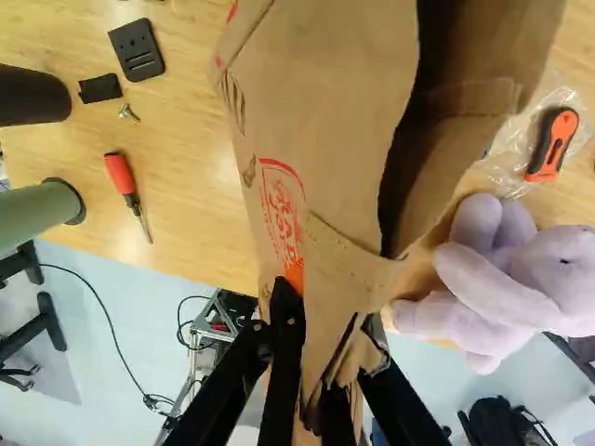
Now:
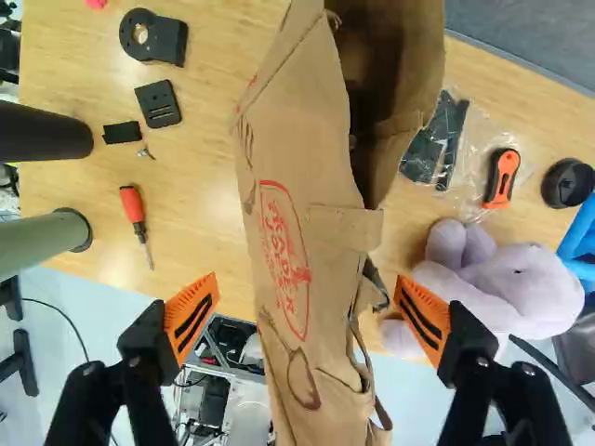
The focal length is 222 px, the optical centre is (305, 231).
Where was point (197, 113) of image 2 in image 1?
[183, 61]
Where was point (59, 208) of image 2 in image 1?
[48, 178]
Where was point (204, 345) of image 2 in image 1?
[214, 312]
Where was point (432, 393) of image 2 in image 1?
[435, 358]
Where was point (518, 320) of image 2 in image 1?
[558, 317]
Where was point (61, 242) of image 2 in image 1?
[55, 213]
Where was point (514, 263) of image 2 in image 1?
[561, 251]
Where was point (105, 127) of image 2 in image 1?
[80, 83]
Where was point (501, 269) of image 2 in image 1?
[543, 258]
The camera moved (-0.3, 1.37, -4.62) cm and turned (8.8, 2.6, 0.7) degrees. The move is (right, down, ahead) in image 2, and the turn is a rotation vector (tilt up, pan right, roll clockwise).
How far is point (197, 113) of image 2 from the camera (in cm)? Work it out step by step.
Same point in image 1: (183, 61)
Lens distortion: small
Without the rotation = (183, 61) rotated by (-8.8, -2.6, -0.7) degrees = (180, 108)
Parallax in x = 180 - 197 = -17 px
Pixels from centre = 180 - 305 = -125 px
Depth = (focal length * move right - pixels from centre * move ahead) / parallax = (222 * (-0.3) - (-125) * (-4.62)) / (-17) = (-66.6 - 577.5) / (-17) = -644.1 / (-17) = 37.9 cm
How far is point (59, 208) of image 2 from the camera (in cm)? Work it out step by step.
Same point in image 1: (48, 178)
Lens distortion: too large to triangulate
Estimated depth: about 42.1 cm
